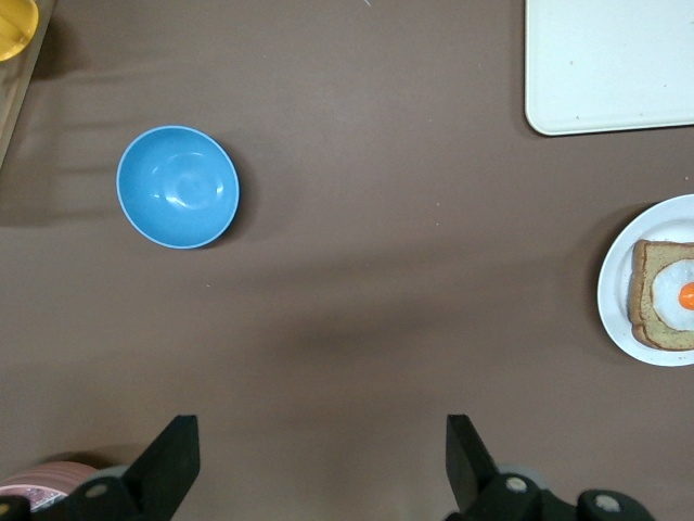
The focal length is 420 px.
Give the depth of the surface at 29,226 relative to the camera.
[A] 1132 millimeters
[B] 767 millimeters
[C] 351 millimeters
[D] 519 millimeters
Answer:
[D]
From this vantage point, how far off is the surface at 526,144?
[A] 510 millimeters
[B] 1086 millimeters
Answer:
[A]
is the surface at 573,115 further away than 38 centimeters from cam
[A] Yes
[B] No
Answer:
[A]
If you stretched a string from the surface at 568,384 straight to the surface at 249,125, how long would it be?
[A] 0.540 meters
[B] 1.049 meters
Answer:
[A]
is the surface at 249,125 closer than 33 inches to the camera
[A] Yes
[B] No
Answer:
[A]
